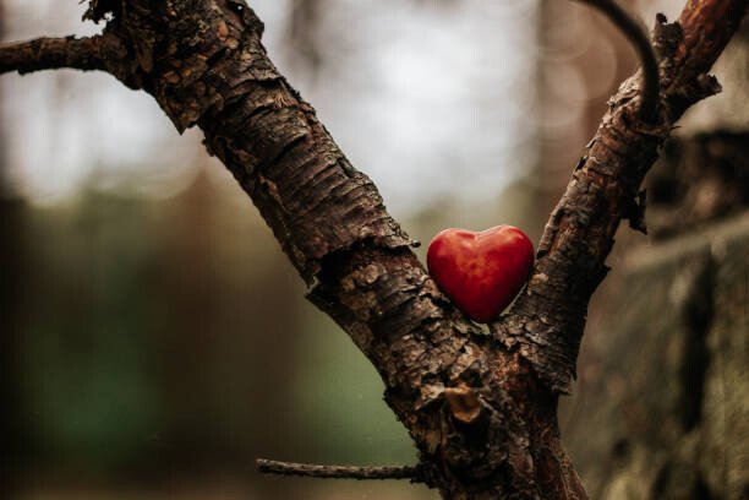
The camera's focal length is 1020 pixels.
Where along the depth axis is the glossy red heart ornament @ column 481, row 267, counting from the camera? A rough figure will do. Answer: 16 in
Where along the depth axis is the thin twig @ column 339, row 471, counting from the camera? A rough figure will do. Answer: 15 in
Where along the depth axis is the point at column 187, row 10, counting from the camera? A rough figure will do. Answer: 15 in
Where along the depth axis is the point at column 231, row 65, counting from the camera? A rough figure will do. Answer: 15 in
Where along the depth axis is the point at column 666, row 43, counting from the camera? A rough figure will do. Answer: 15 in
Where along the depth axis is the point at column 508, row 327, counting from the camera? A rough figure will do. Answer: 15 in
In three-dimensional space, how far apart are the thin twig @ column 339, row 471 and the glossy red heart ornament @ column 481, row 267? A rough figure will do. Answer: 4 in
